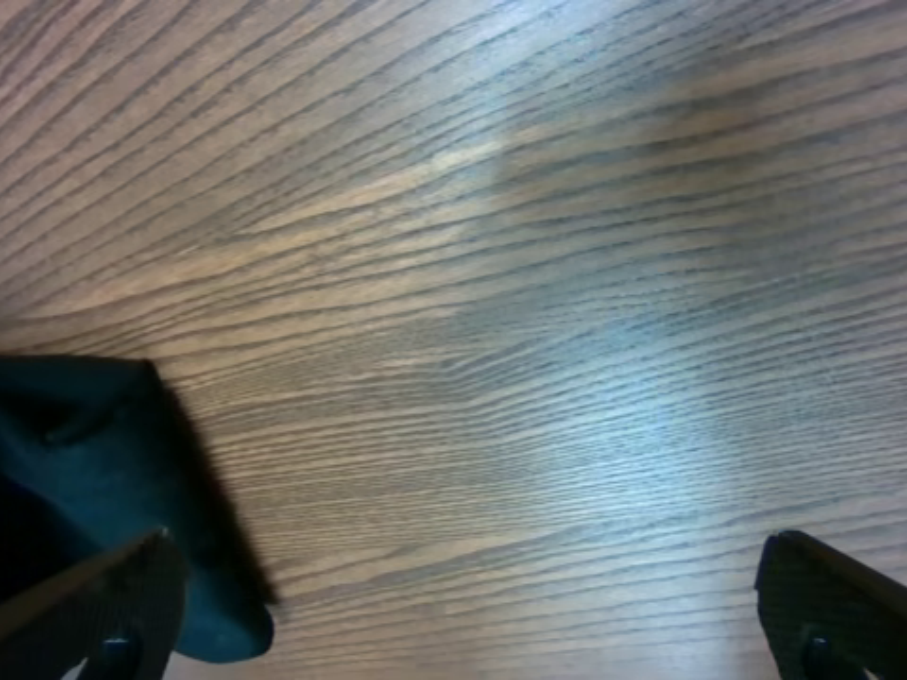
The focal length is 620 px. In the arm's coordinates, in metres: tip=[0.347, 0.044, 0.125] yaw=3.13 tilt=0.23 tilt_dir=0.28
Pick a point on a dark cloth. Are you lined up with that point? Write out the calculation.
Dark cloth: pixel (36, 456)
Where the gripper would land: (559, 259)
Offset right in the picture: about -0.229 m
Offset up in the picture: about -0.105 m
Picture right, in the arm's axes = (cos(yaw), sin(yaw)) = (cos(3.13), sin(3.13)) = (-1.000, 0.012)
Picture up, in the arm's axes = (-sin(yaw), cos(yaw)) = (-0.012, -1.000)
Move = offset right * picture right + offset up * picture up = -0.229 * (-1.000, 0.012) + (-0.105) * (-0.012, -1.000) = (0.230, 0.102) m
Target = tip + move = (0.347, 0.044) + (0.230, 0.102) = (0.577, 0.146) m
Length of the move = sqrt(0.230^2 + 0.102^2) = 0.252 m
Lined up (within 0.02 m)? 0.252 >= 0.02, so no
